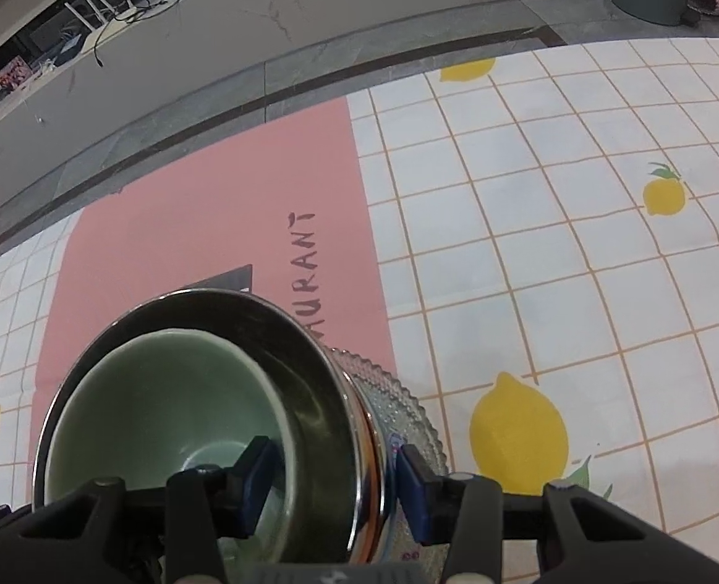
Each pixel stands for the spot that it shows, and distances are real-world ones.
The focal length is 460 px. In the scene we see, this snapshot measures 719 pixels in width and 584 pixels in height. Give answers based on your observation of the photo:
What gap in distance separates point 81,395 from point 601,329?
243mm

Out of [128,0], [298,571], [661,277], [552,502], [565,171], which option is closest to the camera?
[298,571]

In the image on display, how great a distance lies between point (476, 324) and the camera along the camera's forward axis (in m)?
0.25

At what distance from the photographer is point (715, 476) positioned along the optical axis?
169mm

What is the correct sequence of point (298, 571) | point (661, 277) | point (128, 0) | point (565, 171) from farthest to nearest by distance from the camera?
point (128, 0), point (565, 171), point (661, 277), point (298, 571)

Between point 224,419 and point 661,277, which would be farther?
point 661,277

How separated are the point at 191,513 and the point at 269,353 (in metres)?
0.06

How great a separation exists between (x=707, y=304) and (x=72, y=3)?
1.71m

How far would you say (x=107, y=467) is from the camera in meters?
0.13

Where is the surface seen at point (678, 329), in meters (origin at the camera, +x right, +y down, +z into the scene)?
(0.178, 0.015, 0.212)

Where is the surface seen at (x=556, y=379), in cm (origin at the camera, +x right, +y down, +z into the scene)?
(10.1, 4.3, 22.0)

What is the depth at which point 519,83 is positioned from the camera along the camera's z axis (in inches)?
13.23

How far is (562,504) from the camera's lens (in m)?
0.08

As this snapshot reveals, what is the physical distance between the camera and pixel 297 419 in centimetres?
11.7

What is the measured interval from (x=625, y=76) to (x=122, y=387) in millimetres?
416

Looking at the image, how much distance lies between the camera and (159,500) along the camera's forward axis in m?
0.08

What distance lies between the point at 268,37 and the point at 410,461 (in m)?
1.38

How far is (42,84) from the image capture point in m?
1.12

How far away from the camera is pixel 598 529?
0.07 meters

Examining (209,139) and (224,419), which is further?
(209,139)

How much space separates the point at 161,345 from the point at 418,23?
52.87 inches

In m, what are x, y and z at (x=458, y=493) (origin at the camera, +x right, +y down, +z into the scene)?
(0.022, 0.043, 0.092)

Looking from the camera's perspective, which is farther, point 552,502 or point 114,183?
point 114,183
